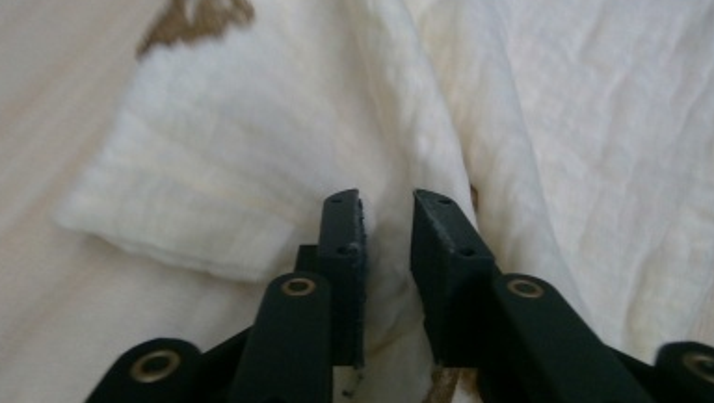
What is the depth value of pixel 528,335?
Its depth is about 6.1 cm.
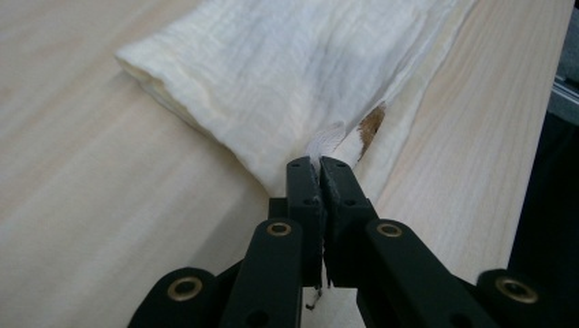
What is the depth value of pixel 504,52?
Its depth is about 18.6 cm.
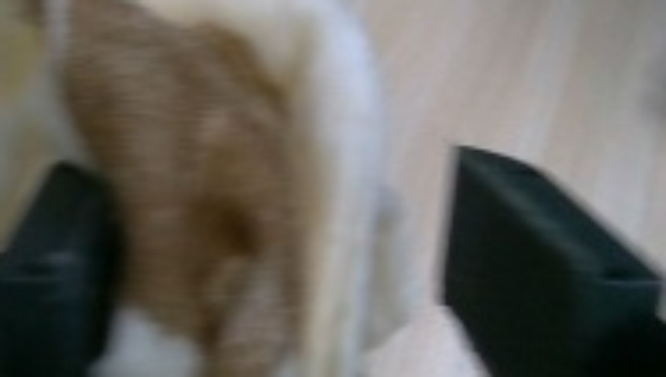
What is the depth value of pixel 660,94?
Its depth is about 22.6 cm.
